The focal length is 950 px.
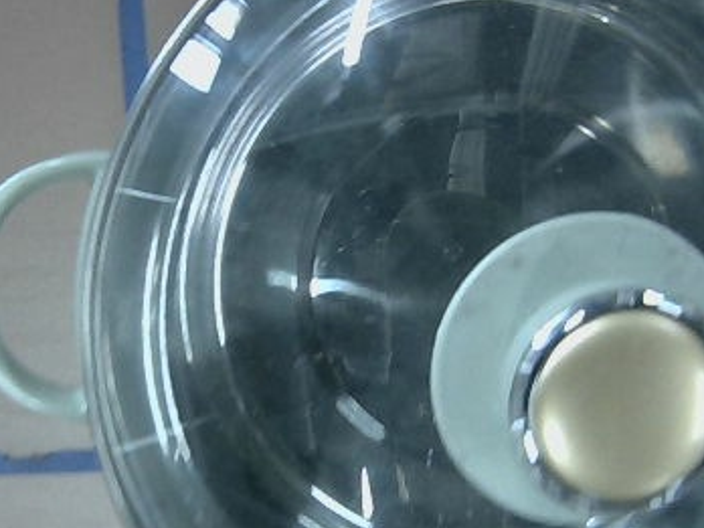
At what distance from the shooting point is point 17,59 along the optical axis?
0.36m

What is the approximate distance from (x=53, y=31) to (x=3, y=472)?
0.583 feet

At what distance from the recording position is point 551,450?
0.18m

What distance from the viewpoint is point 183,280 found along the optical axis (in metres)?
0.26

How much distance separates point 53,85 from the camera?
0.36 metres

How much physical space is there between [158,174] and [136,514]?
3.51 inches

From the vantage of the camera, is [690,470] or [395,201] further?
[395,201]

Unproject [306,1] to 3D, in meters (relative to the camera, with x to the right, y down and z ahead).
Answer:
(-0.012, -0.070, 0.258)

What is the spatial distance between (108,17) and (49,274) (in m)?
0.10

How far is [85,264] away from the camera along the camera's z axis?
244 mm

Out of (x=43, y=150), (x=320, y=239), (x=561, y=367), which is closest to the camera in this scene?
(x=561, y=367)

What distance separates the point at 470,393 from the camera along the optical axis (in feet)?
0.67

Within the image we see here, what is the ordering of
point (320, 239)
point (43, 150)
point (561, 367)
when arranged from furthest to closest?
point (43, 150)
point (320, 239)
point (561, 367)

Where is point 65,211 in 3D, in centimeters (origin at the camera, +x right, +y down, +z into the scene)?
(-11.2, -2.1, 37.2)

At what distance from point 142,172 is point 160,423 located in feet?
0.22

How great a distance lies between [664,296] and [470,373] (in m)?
0.04

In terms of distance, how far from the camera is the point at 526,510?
207 millimetres

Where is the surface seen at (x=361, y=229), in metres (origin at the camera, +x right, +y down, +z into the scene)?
(0.003, -0.011, 0.318)

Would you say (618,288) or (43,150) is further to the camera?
(43,150)

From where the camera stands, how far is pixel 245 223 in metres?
0.29

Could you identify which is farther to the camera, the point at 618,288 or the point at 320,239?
the point at 320,239

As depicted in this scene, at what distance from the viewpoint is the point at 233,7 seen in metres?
0.24
